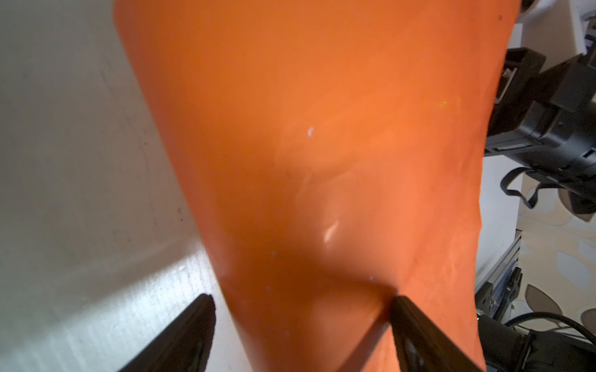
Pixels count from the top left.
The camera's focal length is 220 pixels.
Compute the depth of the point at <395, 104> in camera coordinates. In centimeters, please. It's about 6.0 cm away.
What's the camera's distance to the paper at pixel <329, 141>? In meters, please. The camera is 0.055 m from the paper at pixel <329, 141>.
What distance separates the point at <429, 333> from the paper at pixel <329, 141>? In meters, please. That's roughly 0.066 m.
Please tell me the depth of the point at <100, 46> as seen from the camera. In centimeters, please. The camera is 8.6 cm from the point at <100, 46>.
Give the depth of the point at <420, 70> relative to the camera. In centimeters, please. The point at <420, 70> sits about 6.1 cm away.
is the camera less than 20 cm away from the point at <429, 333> Yes.
